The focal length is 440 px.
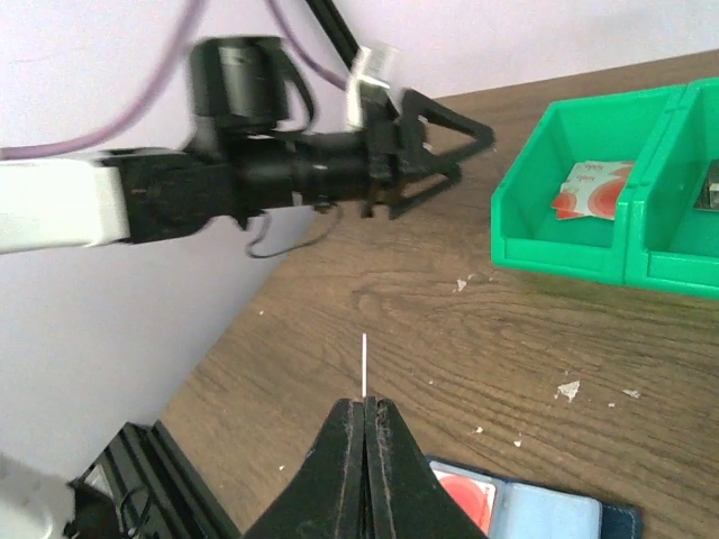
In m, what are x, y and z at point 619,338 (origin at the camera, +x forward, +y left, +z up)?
(0.345, -0.208, -0.055)

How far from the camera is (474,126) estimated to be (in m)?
0.335

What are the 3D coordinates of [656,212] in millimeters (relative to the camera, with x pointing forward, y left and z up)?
(331, -228, 43)

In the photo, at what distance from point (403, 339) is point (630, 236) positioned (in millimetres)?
234

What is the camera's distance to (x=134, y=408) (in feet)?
2.234

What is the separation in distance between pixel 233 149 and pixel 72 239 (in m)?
0.123

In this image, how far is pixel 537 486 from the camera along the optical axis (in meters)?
0.310

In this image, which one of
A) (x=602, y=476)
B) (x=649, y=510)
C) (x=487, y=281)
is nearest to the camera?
(x=649, y=510)

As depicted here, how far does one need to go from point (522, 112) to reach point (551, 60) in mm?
85

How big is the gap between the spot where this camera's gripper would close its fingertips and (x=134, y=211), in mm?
249

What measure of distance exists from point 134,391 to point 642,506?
0.665 meters

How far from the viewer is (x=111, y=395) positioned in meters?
0.657

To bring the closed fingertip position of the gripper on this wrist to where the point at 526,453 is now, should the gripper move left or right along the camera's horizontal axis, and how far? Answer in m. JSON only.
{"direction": "right", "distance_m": 0.126}

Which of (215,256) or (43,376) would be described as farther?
(215,256)

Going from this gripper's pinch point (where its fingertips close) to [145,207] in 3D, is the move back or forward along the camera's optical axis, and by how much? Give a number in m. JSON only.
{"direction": "forward", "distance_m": 0.191}

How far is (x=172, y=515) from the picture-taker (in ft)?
1.589

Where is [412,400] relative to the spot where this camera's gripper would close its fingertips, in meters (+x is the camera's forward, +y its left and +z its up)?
(0.320, -0.051, -0.090)

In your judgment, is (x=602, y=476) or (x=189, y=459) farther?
(x=189, y=459)

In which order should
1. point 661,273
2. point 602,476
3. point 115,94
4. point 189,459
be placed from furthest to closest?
point 115,94
point 189,459
point 661,273
point 602,476

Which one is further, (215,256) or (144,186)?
(215,256)

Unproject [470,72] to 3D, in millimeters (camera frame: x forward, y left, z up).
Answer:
(717, -186, 324)

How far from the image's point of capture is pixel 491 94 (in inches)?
27.63

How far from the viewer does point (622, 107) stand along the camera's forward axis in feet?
1.345

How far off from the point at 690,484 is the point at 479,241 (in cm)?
29.4

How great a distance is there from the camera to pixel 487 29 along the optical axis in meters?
0.639

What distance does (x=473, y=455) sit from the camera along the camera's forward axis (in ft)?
1.148

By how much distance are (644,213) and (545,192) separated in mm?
143
